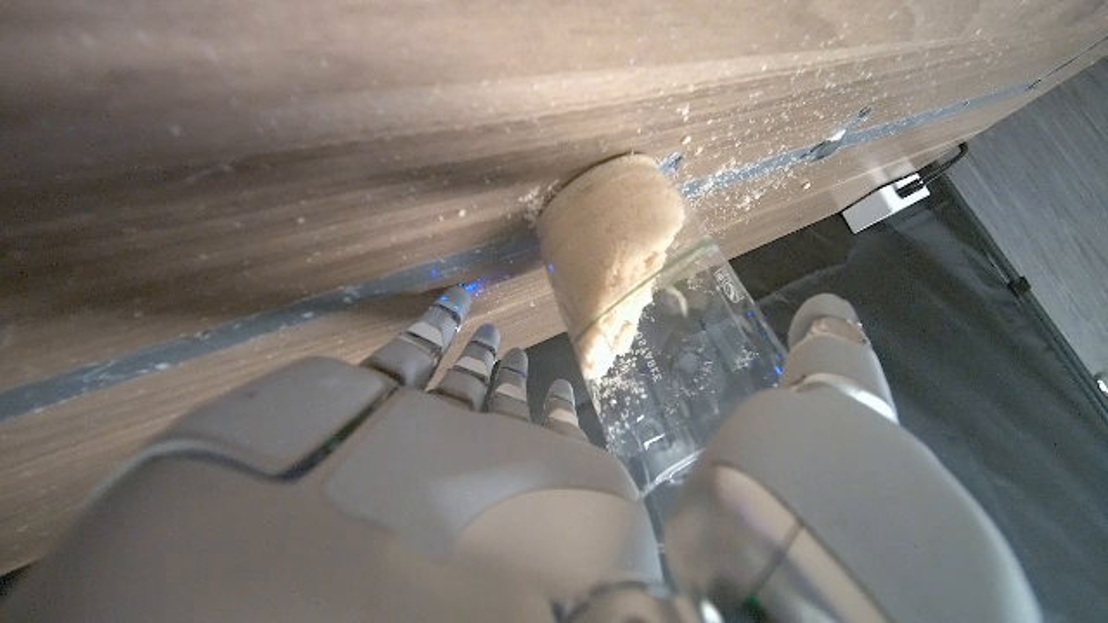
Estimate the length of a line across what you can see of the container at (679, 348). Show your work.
Actual size ≈ 7.1 cm
Opposite edges: (578, 361), (729, 264)
Size in pixels = √((729 − 578)² + (361 − 264)²) = 179 px
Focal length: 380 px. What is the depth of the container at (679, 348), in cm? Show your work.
Depth = focal length × actual size / size in pixels = 380 × 7.1 / 179 = 15.1 cm
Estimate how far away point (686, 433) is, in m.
0.141
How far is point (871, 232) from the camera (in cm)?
72.3
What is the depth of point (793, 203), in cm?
39.9
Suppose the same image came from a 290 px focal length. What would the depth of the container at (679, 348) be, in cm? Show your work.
Depth = focal length × actual size / size in pixels = 290 × 7.1 / 179 = 11.5 cm
